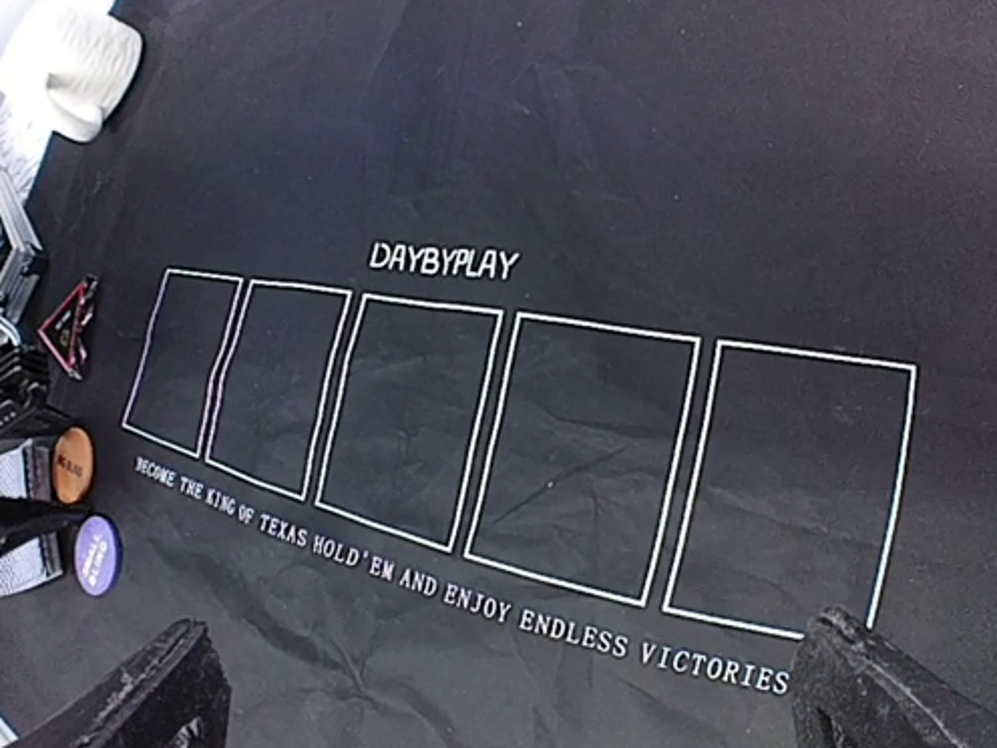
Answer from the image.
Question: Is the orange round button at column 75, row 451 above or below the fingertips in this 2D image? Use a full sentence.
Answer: The orange round button at column 75, row 451 appears above the fingertips in the 2D image.

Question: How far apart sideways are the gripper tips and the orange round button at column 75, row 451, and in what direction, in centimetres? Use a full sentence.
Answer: Lining my fingers up with the orange round button at column 75, row 451 takes a sideways move of 26.3 cm to the left.

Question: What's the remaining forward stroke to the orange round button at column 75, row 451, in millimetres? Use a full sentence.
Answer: In the gripper's forward direction, the gap from the tips to the orange round button at column 75, row 451 measures 230 mm.

